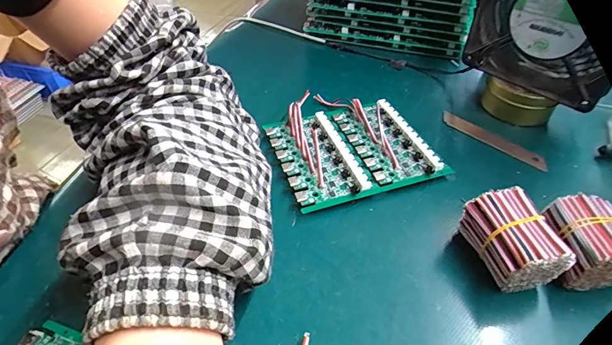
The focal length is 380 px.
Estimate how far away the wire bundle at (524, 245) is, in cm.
22.8
